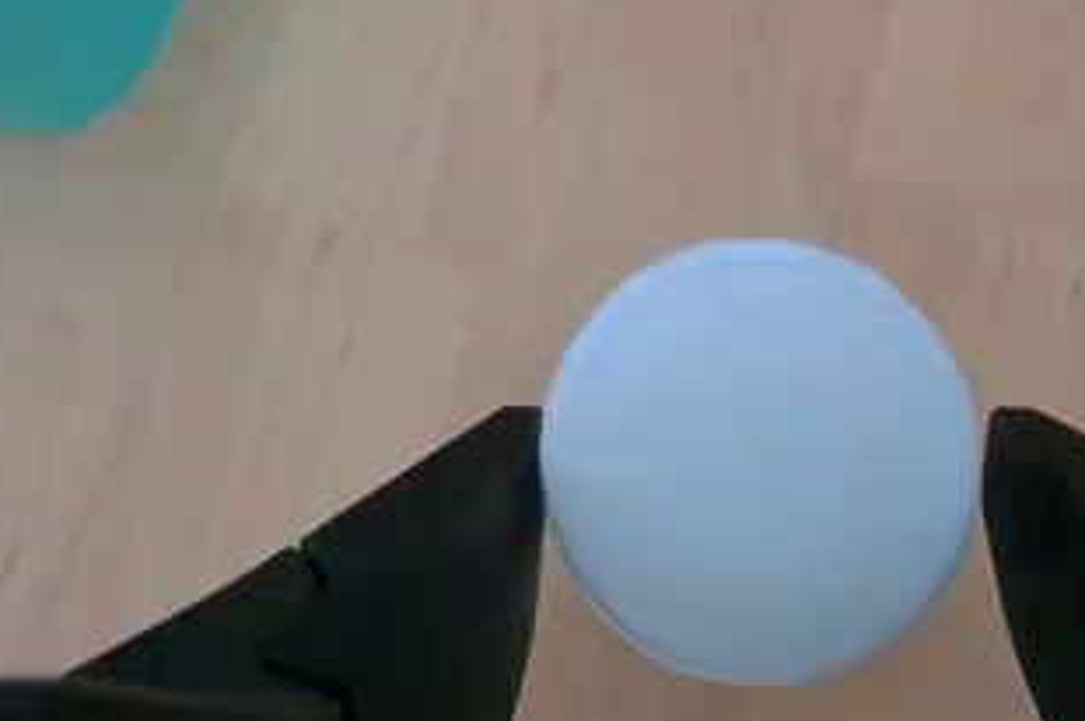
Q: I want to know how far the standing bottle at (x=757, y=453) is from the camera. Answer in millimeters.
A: 97
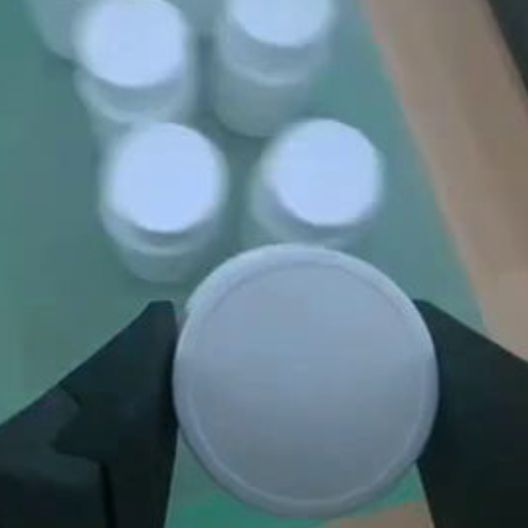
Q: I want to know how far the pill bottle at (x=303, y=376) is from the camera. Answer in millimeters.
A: 83
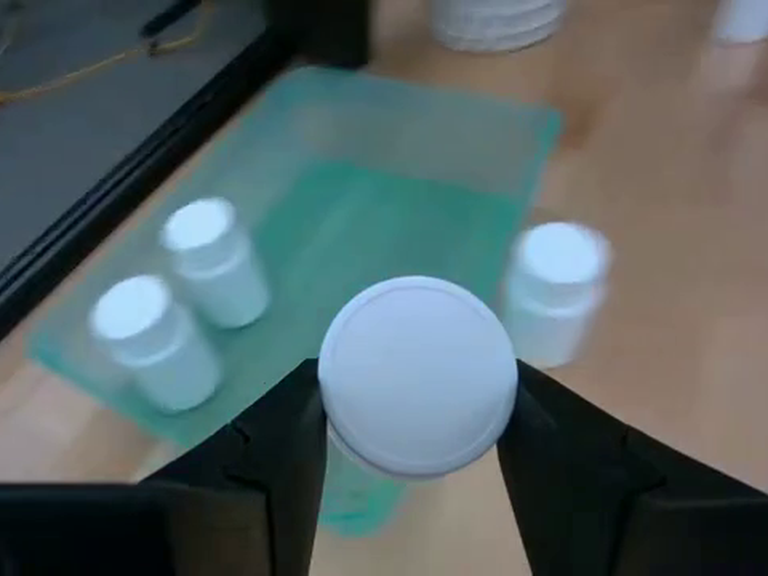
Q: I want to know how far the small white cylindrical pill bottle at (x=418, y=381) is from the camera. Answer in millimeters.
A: 92
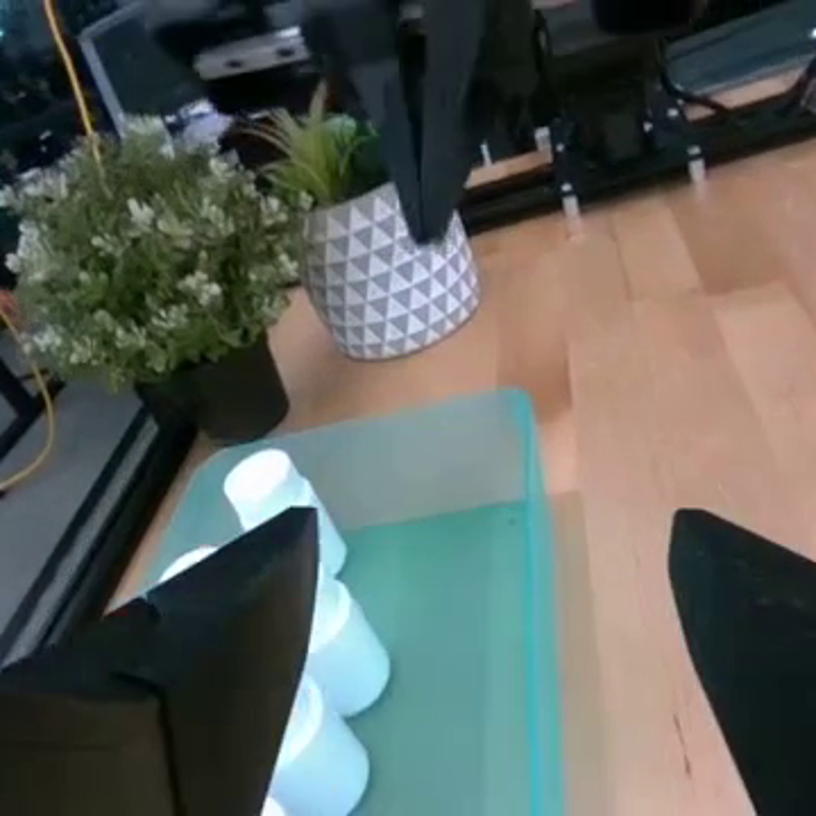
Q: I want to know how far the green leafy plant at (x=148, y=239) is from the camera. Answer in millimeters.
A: 411
